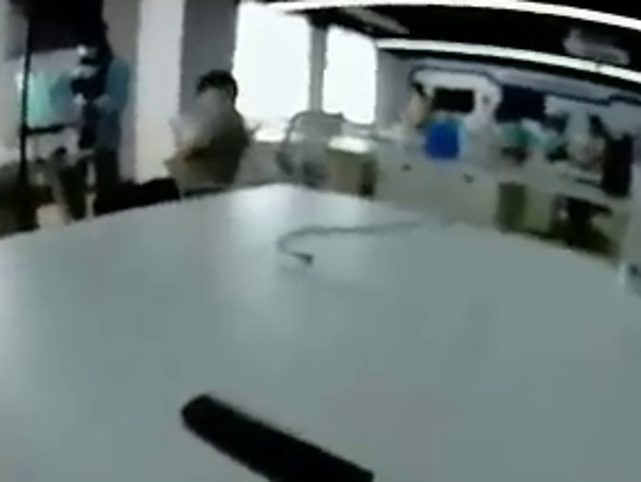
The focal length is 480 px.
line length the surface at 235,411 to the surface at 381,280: 0.37m
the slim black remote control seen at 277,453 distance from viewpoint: 0.29m
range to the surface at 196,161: 2.23m
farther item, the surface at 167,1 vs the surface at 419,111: The surface at 419,111
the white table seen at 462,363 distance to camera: 0.45m
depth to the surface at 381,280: 0.67m
